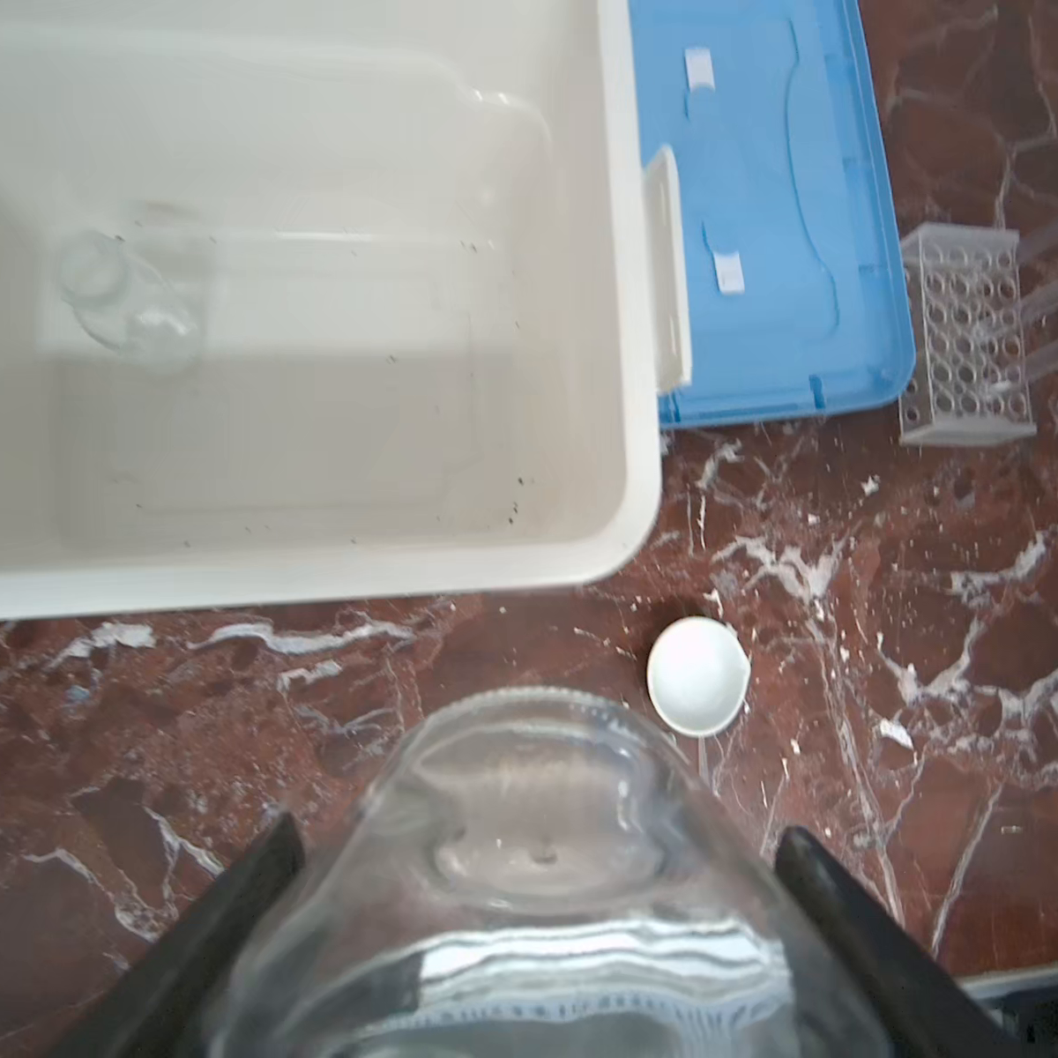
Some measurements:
Q1. Turning the camera which way, left or right, would fail to move the blue lid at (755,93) toward the centre of the frame?
A1. left

Q2. Which image direction, left or right, takes a centred tool toward the blue lid?
A2. right

